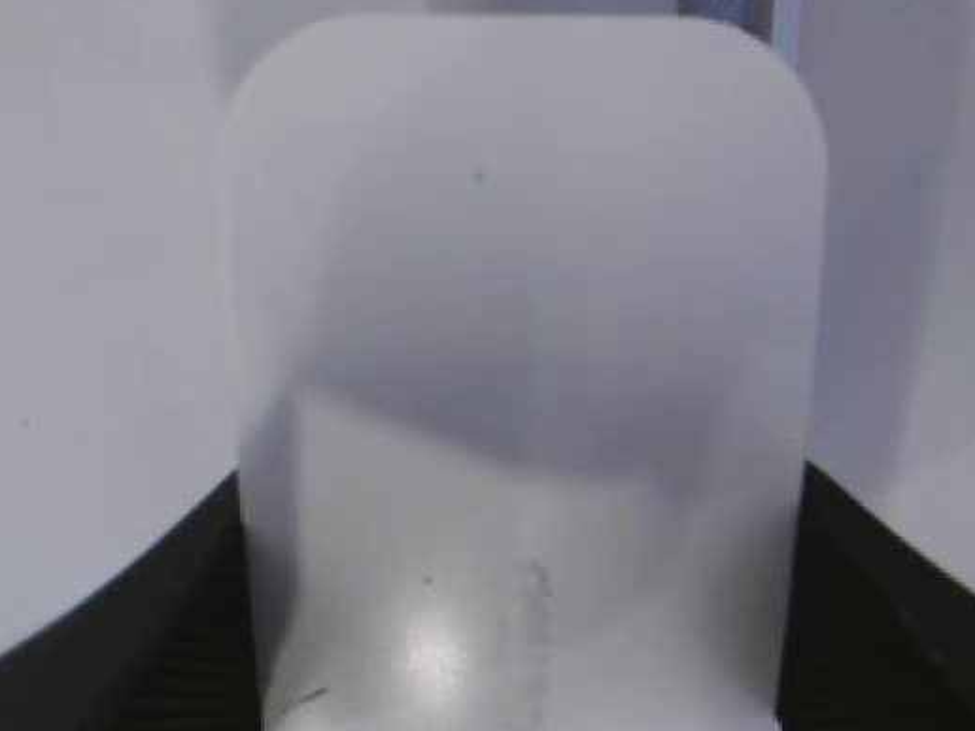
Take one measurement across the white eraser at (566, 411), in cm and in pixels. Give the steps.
Actual size ≈ 6.0 cm
Edges: (252, 411), (807, 411)
Apparent size = 807 - 252 = 555 px
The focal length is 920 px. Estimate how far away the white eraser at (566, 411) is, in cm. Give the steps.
Depth = focal length * actual size / apparent size = 920 * 6.0 / 555 = 9.9 cm
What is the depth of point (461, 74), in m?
0.091
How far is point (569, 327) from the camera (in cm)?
9.7
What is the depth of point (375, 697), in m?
0.106
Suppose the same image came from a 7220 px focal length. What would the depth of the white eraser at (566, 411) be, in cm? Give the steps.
Depth = focal length * actual size / apparent size = 7220 * 6.0 / 555 = 78.1 cm
